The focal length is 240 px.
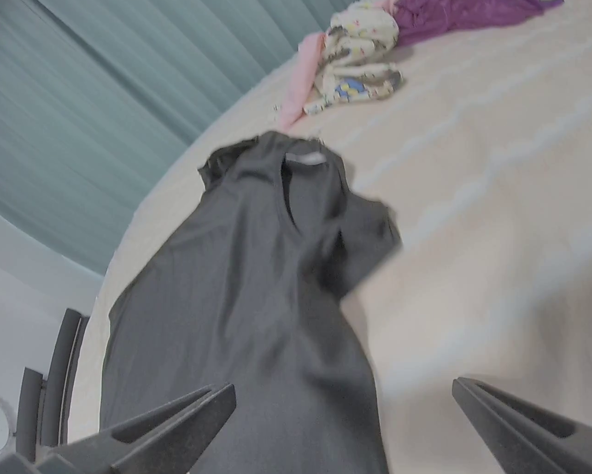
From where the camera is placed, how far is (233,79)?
1350 mm

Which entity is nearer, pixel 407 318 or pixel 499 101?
pixel 407 318

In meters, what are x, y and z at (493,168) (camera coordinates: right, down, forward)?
(0.126, -0.050, 0.122)

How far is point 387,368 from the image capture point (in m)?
0.10

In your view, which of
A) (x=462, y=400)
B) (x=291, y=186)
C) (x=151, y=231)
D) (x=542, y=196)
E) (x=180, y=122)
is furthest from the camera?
(x=180, y=122)

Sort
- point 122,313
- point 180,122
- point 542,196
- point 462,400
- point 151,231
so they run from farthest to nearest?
point 180,122 > point 151,231 > point 122,313 > point 542,196 > point 462,400

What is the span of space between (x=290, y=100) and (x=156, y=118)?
149.4 centimetres

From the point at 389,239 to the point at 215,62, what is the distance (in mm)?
1633

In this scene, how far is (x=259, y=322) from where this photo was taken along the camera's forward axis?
0.582 ft

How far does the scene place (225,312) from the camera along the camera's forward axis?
21.0 cm

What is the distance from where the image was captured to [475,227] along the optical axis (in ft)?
0.37

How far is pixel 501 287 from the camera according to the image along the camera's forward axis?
0.284 feet

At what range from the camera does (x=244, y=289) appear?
213 mm

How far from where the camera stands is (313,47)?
1.008 ft

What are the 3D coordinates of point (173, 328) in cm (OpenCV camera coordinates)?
(-15.2, 10.5, 26.7)

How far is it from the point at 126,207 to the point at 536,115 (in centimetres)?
229.4

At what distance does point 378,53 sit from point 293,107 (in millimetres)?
152

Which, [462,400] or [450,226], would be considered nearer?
[462,400]

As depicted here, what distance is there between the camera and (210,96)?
4.572 ft

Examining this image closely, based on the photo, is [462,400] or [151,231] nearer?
[462,400]

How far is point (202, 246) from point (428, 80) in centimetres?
35.2

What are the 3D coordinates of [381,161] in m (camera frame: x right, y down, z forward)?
(0.073, -0.068, 0.197)

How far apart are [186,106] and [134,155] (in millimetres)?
514
